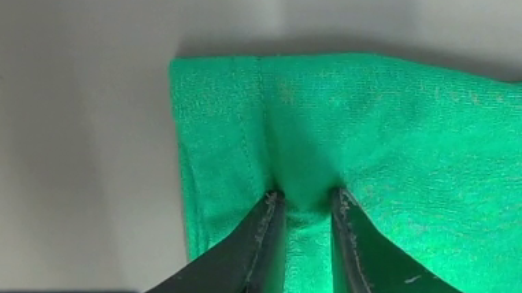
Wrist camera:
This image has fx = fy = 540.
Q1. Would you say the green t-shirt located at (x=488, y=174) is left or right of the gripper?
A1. Right!

